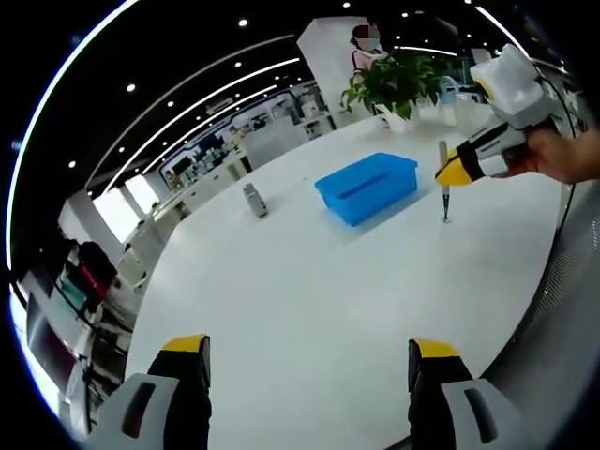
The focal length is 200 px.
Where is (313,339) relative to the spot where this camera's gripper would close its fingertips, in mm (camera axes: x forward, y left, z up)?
(86, 1, -48)

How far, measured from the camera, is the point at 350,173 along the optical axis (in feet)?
1.256

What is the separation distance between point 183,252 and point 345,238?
22.12 inches

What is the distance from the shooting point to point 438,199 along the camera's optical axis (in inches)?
11.01

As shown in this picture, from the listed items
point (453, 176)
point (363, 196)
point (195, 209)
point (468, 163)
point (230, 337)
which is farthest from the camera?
point (195, 209)

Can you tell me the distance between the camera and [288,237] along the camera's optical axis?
37.1 centimetres

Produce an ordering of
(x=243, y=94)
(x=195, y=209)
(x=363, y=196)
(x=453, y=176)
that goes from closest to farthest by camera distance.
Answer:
(x=453, y=176), (x=363, y=196), (x=195, y=209), (x=243, y=94)

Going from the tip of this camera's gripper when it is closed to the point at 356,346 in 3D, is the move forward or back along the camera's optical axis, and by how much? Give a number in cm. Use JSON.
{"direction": "forward", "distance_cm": 6.2}

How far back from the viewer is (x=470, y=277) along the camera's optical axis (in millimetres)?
168

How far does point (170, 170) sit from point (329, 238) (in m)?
5.746

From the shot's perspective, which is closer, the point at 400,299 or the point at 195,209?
the point at 400,299

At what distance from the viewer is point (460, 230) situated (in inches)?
8.56

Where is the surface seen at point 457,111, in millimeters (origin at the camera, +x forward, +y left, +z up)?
(386, -456, 416)

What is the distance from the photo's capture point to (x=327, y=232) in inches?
13.07

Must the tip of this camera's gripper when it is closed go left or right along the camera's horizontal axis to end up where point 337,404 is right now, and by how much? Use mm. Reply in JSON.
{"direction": "right", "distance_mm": 21}

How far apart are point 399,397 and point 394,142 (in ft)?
2.195

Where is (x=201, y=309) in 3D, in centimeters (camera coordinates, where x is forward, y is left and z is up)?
(31.7, 20.8, -12.4)

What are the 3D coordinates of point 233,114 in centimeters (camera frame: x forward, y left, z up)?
(424.2, 210.5, 350.6)

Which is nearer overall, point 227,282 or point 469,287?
point 469,287

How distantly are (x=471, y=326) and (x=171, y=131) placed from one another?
20.761 ft

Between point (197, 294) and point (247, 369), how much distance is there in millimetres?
233

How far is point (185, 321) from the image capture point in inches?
12.21

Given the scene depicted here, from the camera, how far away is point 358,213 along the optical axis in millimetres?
303

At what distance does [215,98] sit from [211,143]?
1.399 m

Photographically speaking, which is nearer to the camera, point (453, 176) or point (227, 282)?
point (453, 176)

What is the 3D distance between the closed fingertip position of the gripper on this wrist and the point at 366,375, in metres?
0.087

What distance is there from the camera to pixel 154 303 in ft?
1.385
